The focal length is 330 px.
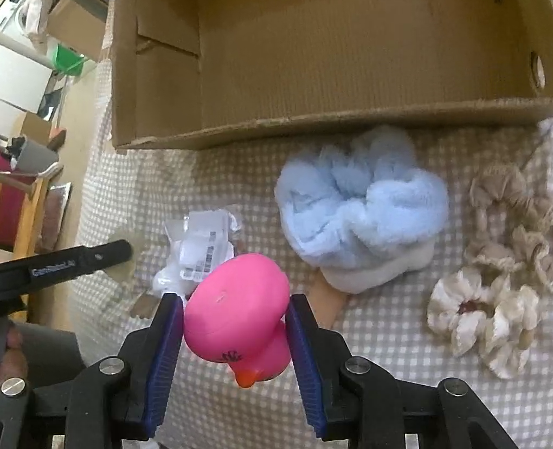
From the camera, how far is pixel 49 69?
213.7 cm

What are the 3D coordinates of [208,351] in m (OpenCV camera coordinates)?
(-0.023, 0.044, 0.107)

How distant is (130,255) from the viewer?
261 millimetres

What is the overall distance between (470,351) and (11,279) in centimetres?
25.1

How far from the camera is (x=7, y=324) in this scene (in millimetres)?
147

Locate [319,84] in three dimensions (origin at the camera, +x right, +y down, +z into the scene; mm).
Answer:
(35, -107, 239)

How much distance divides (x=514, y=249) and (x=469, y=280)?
0.031 meters

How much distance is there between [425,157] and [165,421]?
0.273m

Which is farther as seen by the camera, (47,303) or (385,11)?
(47,303)

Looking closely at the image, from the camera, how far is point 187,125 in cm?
28.1

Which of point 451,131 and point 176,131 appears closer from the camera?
point 451,131

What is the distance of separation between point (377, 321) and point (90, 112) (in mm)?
1855

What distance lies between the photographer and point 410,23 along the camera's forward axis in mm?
202

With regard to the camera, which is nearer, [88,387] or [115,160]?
[88,387]

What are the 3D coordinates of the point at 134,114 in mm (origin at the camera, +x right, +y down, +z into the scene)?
(-108, -86, 230)

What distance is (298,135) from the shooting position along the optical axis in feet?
0.713

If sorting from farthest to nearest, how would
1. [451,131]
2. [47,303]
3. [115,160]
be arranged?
[47,303], [115,160], [451,131]

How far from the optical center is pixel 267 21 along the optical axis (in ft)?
0.838

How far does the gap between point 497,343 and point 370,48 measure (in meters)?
0.211

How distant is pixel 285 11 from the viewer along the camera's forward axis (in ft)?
0.807

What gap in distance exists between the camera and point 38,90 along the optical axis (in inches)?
80.81

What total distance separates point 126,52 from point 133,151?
0.124 meters

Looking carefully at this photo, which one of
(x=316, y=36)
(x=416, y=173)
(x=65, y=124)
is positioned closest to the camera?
(x=416, y=173)
